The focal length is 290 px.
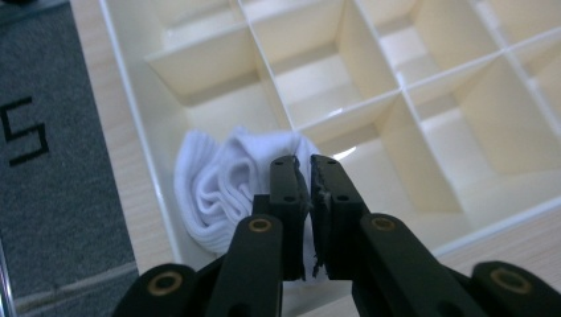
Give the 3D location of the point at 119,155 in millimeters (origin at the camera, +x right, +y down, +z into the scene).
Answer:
(-107, -2, 192)

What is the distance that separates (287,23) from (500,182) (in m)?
0.150

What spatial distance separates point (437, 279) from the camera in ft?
0.173

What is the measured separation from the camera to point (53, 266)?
796 mm

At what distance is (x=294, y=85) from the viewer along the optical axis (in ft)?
0.631

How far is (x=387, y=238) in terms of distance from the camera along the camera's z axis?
0.065m

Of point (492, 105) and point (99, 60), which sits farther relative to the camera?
point (99, 60)

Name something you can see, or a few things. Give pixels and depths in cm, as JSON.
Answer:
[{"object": "cream sorting box", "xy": [424, 141], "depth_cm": 13.7}, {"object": "rolled white sock", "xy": [228, 189], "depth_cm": 10.4}]

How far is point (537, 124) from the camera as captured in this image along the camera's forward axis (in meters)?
0.141

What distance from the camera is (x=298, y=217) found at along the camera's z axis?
7.7 centimetres

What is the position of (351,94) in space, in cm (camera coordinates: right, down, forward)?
(4.8, -4.2, 19.0)

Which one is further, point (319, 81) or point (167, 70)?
point (319, 81)

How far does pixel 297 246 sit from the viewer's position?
0.258 feet

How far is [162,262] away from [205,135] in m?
0.100

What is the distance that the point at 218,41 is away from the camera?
0.155 m

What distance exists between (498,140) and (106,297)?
3.091 feet

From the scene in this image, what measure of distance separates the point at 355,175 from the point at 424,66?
9.0 centimetres
